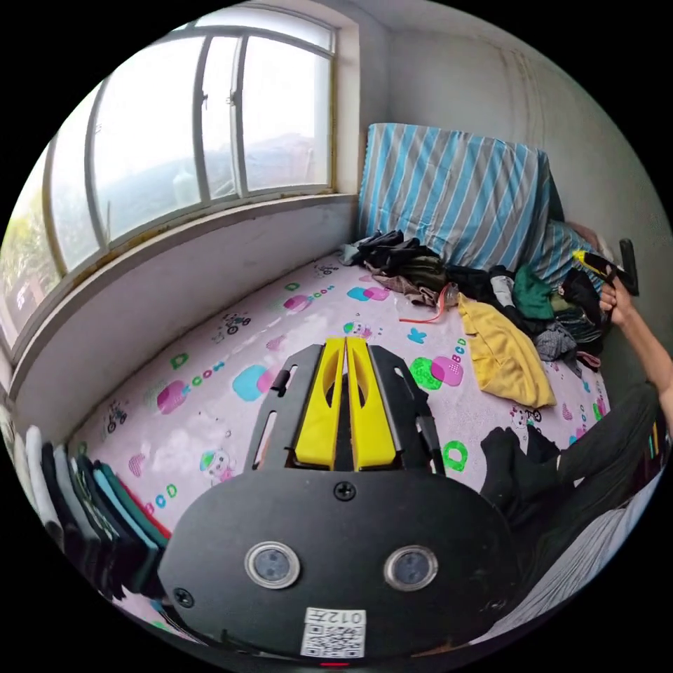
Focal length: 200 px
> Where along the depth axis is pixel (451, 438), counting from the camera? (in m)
approx. 0.597 m
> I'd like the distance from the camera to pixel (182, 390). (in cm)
approx. 71.6 cm
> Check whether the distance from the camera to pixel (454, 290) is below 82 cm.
no
